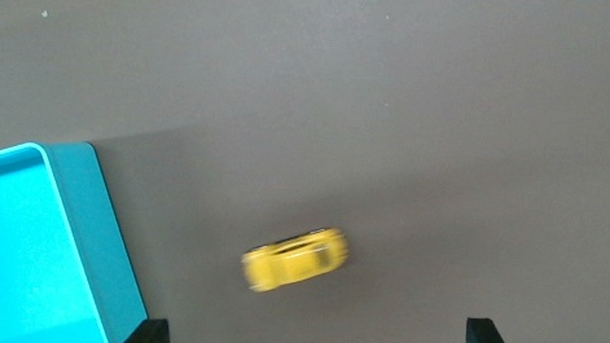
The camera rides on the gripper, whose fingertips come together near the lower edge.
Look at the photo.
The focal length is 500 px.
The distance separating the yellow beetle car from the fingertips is 14 inches.
